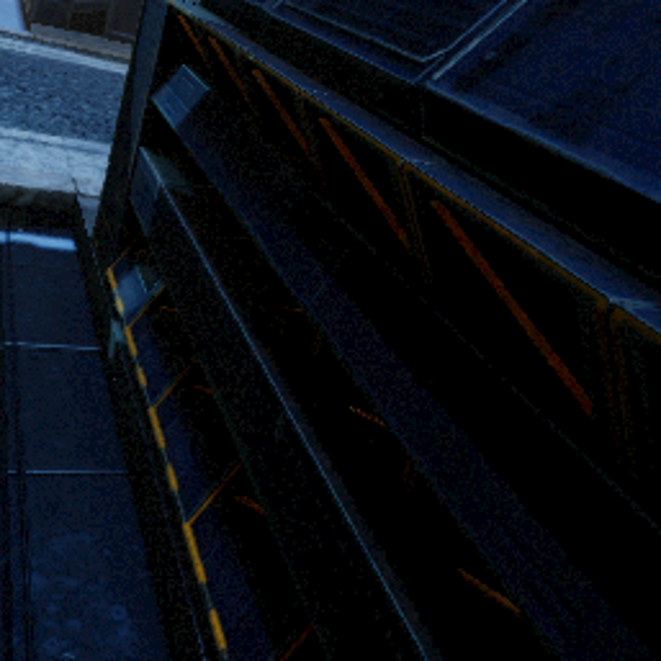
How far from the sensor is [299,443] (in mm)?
1560

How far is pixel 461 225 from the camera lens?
1.28 metres

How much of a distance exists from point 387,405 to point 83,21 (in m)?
9.28

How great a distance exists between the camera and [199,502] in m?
2.08

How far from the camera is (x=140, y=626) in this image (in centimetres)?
213

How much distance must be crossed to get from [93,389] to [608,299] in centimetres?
242

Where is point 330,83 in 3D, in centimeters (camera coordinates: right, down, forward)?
(0, -58, 186)

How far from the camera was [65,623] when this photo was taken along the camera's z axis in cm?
208

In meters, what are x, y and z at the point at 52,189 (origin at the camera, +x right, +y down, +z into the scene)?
(-1.40, -0.74, 4.16)

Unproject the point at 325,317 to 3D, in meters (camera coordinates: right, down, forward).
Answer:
(-0.01, -0.03, 1.53)

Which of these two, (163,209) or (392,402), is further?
(163,209)

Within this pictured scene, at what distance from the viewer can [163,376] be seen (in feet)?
8.29

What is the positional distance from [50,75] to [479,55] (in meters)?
6.14

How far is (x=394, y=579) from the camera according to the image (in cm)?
127

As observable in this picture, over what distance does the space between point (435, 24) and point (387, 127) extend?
0.79ft

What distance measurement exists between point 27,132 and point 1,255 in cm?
158

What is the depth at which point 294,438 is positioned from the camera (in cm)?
158

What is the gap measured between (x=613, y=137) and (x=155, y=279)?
2250 mm

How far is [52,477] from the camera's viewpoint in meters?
2.52
